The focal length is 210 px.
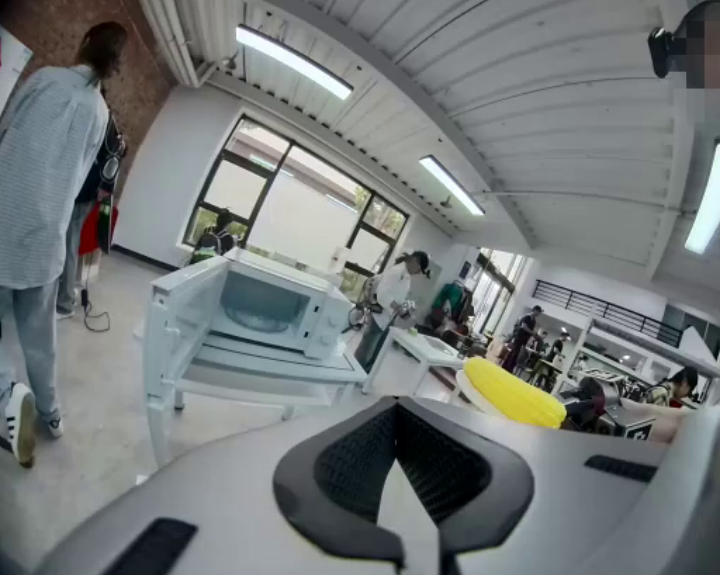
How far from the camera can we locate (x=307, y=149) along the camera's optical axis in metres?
3.383

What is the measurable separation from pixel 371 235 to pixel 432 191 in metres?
1.471

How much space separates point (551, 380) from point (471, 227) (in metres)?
3.949

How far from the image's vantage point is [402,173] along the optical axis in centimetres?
343.4

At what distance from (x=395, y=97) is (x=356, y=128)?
104.2 centimetres

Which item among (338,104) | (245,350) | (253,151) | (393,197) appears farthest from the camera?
(393,197)

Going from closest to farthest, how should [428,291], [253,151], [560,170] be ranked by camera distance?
[560,170], [253,151], [428,291]

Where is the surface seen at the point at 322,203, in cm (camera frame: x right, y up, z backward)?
(-70.1, 153.1, -377.2)

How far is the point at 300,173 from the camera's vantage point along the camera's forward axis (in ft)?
11.434

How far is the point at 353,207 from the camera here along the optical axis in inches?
157.49

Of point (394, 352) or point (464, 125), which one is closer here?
point (464, 125)

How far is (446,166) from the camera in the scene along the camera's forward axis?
2.594m

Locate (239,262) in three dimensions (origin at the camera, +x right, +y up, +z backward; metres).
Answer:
(-0.373, 0.079, -0.632)

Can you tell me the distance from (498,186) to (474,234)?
80.59 inches

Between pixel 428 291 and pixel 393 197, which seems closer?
pixel 393 197

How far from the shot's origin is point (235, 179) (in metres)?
3.109

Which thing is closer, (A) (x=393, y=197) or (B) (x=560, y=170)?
(B) (x=560, y=170)

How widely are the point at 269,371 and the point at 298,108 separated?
374.6 cm

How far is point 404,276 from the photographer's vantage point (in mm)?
1998

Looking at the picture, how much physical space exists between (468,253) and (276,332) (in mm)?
5165

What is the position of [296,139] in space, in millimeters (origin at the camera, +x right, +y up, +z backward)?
(-1145, 2483, -3211)

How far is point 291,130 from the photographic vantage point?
9.751ft

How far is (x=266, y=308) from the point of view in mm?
885
